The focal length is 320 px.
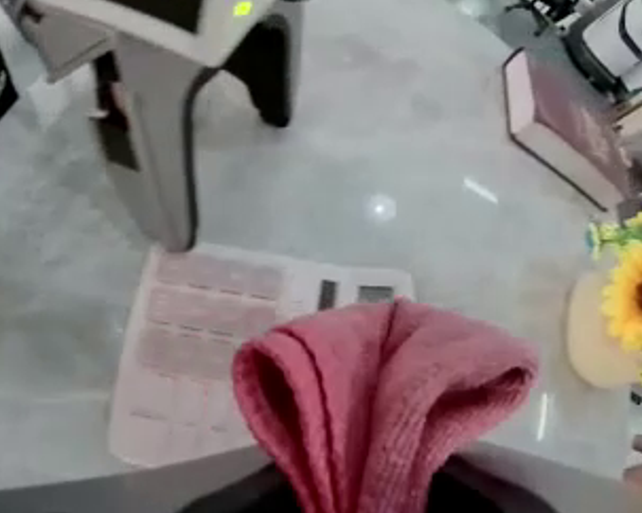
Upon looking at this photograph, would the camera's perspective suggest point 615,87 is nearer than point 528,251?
No

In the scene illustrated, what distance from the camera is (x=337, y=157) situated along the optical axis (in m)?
0.243

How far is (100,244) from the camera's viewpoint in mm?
176

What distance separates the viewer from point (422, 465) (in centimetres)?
6.8

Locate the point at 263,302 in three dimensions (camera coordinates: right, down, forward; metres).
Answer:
(-0.031, 0.024, 0.173)

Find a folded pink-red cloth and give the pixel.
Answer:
[361,444]

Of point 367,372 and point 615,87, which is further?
point 615,87

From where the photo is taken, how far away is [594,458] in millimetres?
235

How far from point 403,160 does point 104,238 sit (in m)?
0.227

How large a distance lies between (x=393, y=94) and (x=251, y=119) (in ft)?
0.468

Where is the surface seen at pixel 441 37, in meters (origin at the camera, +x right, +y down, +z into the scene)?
(0.147, -0.288, 0.354)

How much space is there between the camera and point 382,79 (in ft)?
0.948

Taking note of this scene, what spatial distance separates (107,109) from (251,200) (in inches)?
4.29

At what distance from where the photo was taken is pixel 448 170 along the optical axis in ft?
0.911

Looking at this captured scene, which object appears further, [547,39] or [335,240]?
[547,39]

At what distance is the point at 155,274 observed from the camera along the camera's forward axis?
17.0 cm

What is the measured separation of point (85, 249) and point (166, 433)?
0.113 meters

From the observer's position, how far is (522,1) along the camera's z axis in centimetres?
249.7
